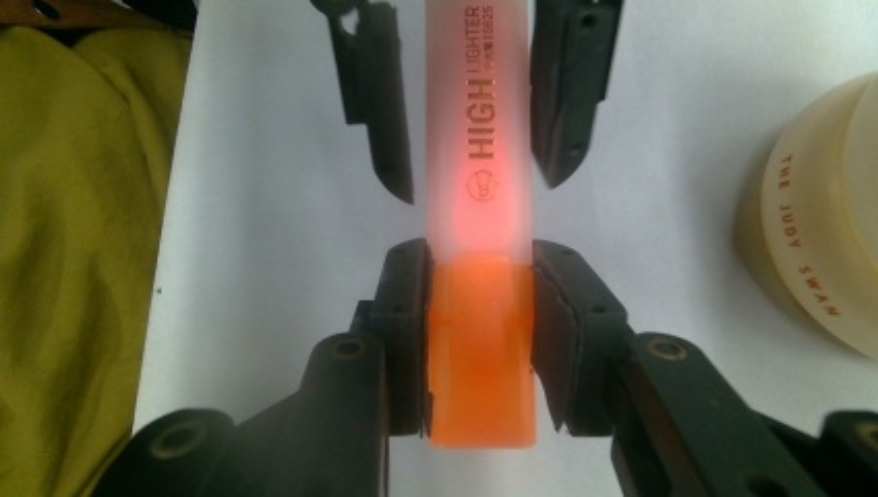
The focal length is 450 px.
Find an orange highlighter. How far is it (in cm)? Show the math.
Position in the image: (479, 319)
Opposite edges: (429, 223), (529, 223)
Apparent span = 529 − 429 = 100 px
Real span ≈ 1.9 cm
Depth = focal length × real span ÷ apparent span = 450 × 1.9 ÷ 100 = 8.6 cm
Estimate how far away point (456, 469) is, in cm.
14.7
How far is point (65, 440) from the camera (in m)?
0.206
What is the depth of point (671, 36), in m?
0.181
